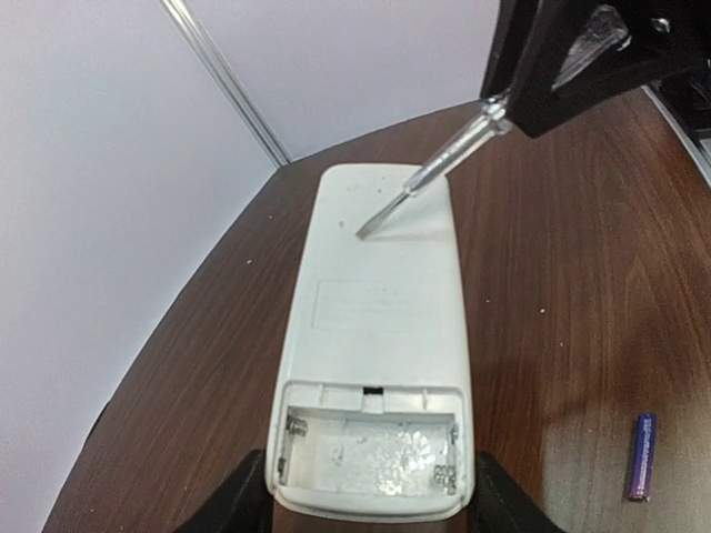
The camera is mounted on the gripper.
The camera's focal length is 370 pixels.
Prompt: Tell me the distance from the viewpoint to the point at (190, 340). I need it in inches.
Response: 17.4 in from the camera.

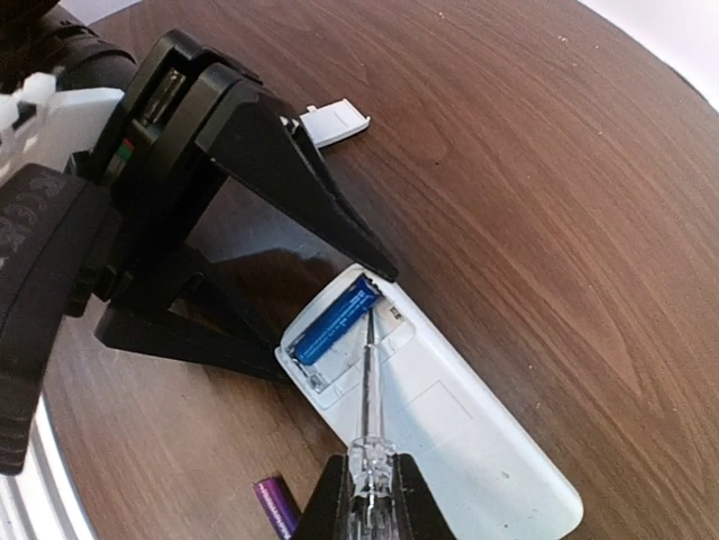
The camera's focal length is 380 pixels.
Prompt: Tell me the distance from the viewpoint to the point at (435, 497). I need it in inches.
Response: 4.5 in from the camera.

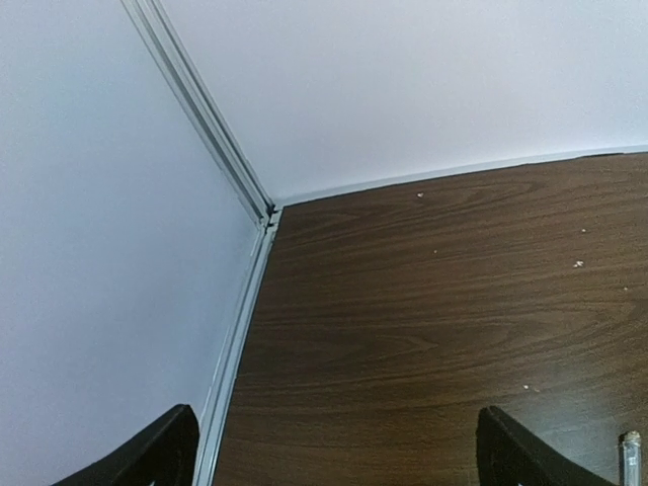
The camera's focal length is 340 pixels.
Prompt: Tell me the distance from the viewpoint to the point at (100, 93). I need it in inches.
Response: 10.5 in from the camera.

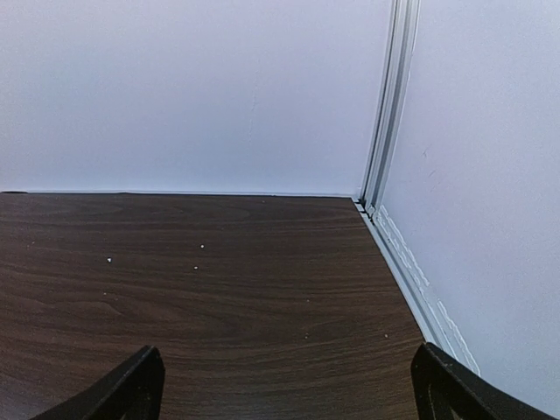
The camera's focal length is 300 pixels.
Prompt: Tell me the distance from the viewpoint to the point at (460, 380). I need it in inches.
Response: 2.5 in from the camera.

